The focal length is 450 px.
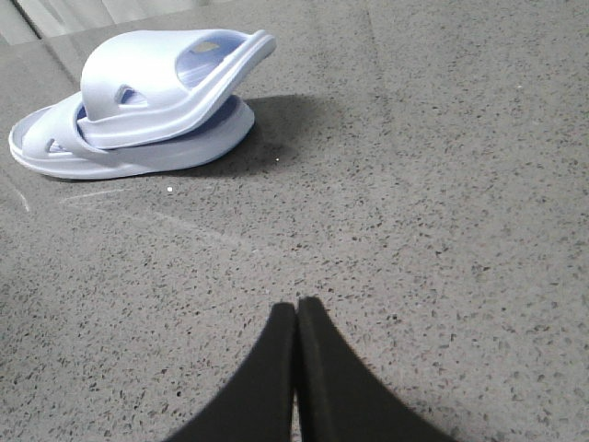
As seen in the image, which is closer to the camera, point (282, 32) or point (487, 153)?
point (487, 153)

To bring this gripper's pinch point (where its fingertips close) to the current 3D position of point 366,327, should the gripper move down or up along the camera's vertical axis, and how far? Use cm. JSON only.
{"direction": "down", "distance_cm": 2.0}

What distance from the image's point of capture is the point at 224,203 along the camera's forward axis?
0.306 metres

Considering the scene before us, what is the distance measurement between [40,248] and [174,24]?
423 mm

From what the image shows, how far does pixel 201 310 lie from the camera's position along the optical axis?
24.5 centimetres

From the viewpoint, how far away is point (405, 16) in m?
0.415

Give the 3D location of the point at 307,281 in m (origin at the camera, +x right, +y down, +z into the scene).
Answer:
(0.005, 0.036, 0.234)

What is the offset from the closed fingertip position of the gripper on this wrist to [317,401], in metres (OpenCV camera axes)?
(0.002, -0.002, -0.046)

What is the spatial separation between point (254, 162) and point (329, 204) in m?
0.084

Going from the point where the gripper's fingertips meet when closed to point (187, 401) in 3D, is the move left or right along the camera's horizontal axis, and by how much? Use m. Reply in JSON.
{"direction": "left", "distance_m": 0.052}

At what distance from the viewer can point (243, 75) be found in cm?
28.7

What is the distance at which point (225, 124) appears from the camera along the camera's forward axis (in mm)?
325

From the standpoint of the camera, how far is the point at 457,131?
27.7cm

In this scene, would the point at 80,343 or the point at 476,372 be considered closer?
the point at 476,372

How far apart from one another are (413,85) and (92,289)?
26.1 cm

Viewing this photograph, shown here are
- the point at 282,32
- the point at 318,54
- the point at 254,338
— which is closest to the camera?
the point at 254,338

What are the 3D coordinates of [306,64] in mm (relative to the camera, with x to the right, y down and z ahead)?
(8, -134, 413)

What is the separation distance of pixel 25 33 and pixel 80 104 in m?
0.684

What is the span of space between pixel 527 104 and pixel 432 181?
0.081 m

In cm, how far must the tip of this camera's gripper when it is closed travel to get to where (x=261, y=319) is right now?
11.4

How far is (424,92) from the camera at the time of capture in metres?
0.319

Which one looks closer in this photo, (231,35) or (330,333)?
(330,333)

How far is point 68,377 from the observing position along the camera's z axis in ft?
0.798

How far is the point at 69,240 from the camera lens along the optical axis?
0.338m

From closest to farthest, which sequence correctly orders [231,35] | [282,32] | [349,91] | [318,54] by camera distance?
[231,35]
[349,91]
[318,54]
[282,32]

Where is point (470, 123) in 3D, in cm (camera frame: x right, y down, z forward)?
(10.6, -5.4, 27.8)

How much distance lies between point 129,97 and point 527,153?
250mm
